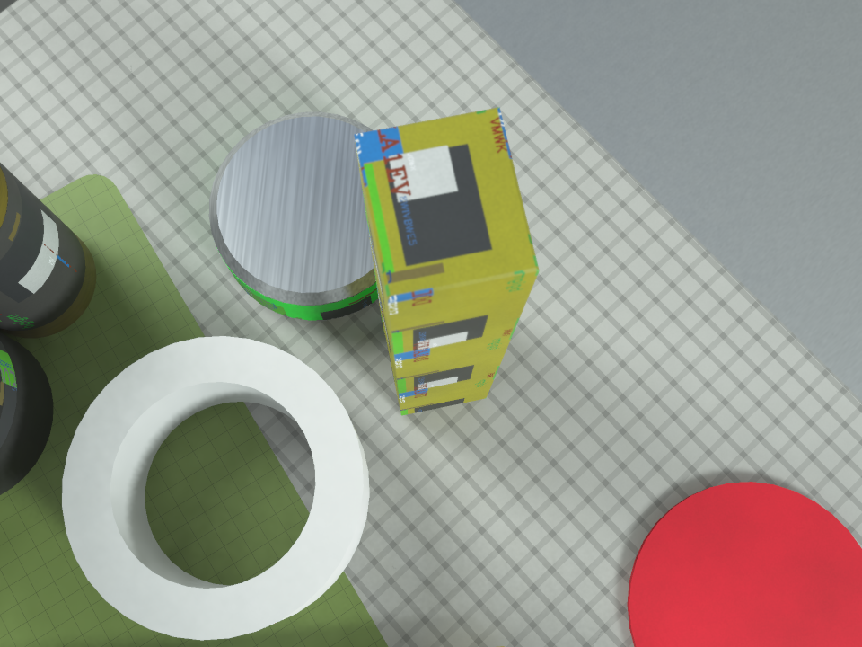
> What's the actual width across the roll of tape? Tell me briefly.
That'd be about 111 millimeters.
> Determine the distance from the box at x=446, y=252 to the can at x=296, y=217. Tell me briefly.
approx 181 millimeters
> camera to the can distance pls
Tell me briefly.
408 millimeters from the camera.
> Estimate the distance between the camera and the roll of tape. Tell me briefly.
It's 385 millimeters away.
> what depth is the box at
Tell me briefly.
That's 239 millimeters.
